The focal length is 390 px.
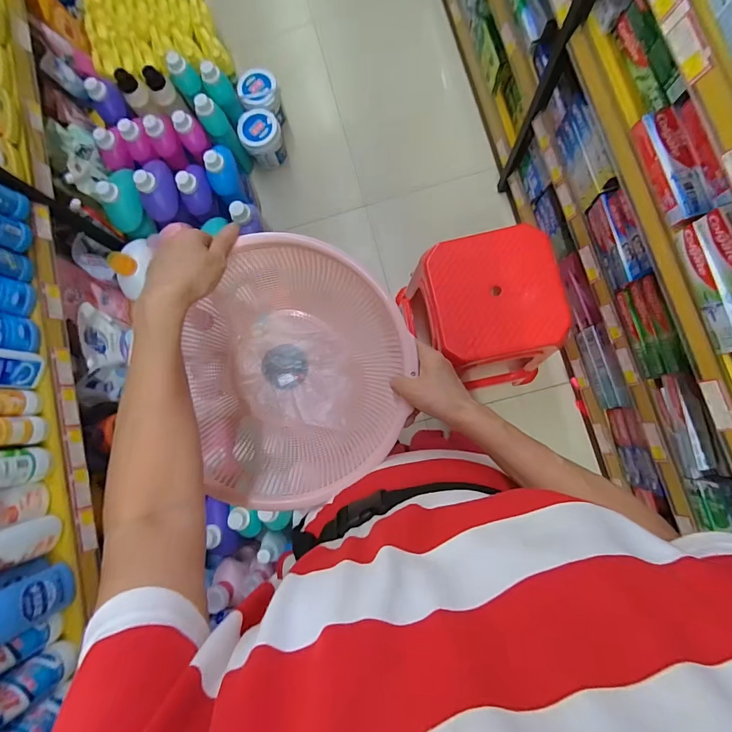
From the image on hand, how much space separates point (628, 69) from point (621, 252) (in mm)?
343

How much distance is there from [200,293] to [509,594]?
355 millimetres

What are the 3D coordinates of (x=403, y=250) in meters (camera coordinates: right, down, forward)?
(0.125, -0.390, 1.327)

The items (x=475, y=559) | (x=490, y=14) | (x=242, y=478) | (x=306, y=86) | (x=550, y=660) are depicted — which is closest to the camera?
(x=550, y=660)

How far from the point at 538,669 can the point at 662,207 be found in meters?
0.823

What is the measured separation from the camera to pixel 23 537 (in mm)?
802

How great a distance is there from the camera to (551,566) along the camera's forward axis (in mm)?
225

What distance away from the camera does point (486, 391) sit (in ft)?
4.492

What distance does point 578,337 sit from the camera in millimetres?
1158

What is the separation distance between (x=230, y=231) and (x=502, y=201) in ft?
3.945

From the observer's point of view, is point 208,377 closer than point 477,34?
Yes

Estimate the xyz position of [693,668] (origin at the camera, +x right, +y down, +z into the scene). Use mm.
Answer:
(137, 127, 165)

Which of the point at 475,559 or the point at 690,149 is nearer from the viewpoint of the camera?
the point at 475,559

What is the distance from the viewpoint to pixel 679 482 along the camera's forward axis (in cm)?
87.2

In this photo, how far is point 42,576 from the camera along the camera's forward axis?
2.655 feet

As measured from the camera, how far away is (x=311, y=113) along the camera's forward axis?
1.508 metres

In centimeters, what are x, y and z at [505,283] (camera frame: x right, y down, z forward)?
(30.8, -18.4, 87.2)

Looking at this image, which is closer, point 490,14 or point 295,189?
point 490,14

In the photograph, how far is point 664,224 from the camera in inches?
28.34

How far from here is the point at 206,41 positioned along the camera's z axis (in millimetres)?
1362

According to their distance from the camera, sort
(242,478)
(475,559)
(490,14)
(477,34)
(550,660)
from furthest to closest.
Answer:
1. (477,34)
2. (490,14)
3. (242,478)
4. (475,559)
5. (550,660)

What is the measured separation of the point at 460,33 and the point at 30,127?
1.405 meters

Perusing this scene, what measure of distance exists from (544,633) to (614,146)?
0.910m
